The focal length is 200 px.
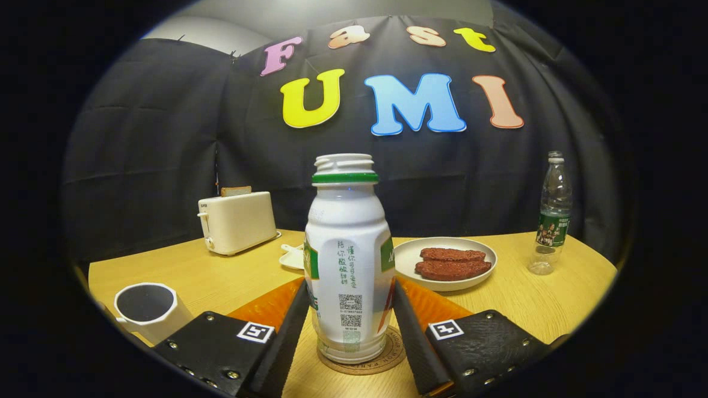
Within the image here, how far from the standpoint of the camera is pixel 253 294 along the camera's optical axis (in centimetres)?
24.8

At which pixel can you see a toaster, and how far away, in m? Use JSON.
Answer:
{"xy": [238, 222], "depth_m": 0.477}

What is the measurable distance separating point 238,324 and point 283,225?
2.606ft

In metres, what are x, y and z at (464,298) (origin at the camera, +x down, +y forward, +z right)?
(0.157, 0.209, 0.154)

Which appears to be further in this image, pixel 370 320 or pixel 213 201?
pixel 213 201

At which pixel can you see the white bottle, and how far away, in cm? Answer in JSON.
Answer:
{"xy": [348, 261], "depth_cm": 9.1}

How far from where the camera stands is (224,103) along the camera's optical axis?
81.0 centimetres

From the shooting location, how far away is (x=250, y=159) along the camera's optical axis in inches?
32.31

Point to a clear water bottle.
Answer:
(551,216)

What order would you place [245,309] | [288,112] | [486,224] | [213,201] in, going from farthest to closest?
[288,112] → [486,224] → [213,201] → [245,309]

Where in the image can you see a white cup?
(147, 308)

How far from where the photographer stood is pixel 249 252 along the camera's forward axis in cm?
46.3

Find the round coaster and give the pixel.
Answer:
(394,352)

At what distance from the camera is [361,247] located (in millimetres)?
90

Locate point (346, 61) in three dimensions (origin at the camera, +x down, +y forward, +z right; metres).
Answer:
(-0.661, 0.631, -0.028)

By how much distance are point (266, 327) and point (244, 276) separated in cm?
32.8

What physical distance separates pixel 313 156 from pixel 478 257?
0.654 meters

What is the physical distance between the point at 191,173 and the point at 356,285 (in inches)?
41.49

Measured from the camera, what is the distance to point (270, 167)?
791mm

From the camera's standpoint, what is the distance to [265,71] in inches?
29.87

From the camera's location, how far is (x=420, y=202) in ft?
2.044

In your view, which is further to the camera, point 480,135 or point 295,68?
point 295,68

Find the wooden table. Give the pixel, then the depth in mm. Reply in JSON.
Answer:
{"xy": [213, 279], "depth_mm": 287}
